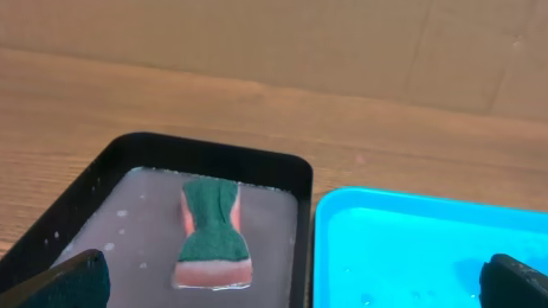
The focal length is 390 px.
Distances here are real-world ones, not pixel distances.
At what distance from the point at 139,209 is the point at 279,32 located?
0.35 metres

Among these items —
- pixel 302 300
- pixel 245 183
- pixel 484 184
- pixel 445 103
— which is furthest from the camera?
pixel 445 103

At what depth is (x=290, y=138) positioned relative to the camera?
1.562 ft

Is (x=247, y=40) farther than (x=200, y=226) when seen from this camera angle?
Yes

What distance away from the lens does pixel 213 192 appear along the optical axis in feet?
1.07

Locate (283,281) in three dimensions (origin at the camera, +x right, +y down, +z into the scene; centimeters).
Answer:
(0.8, 9.5, 29.2)

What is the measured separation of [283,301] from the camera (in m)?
0.28

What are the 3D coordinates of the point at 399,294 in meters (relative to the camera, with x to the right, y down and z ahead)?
(0.096, 0.107, 0.292)

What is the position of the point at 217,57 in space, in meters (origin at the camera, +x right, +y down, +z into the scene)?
(-0.088, -0.151, 0.599)

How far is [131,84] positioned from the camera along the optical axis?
1.832 ft

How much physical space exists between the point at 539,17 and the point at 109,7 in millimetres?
632

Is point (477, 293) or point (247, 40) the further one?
point (247, 40)

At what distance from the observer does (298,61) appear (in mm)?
588

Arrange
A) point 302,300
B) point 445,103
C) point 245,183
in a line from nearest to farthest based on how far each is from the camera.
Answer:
point 302,300 → point 245,183 → point 445,103

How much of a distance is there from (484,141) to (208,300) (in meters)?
0.43

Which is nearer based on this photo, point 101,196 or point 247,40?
point 101,196

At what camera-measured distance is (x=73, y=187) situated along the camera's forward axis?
30.1cm

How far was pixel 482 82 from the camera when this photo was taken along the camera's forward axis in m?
0.58

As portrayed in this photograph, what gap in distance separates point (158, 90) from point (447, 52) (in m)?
0.43

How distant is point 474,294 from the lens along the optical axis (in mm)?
297

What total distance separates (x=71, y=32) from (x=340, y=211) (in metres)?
0.51

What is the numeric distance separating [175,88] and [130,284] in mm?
343

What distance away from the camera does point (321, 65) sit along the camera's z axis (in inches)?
23.17
